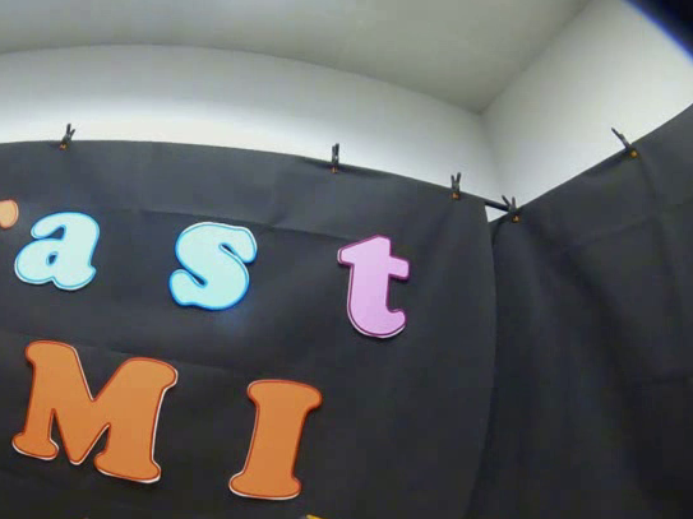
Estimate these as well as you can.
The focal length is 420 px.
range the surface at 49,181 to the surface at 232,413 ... 0.813 m.
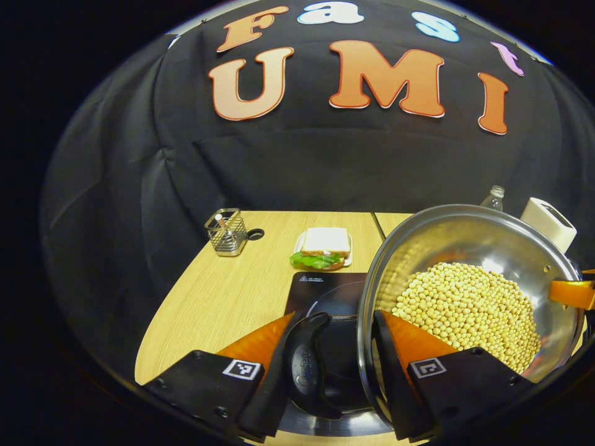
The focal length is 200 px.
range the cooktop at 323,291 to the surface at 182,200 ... 0.677 m.
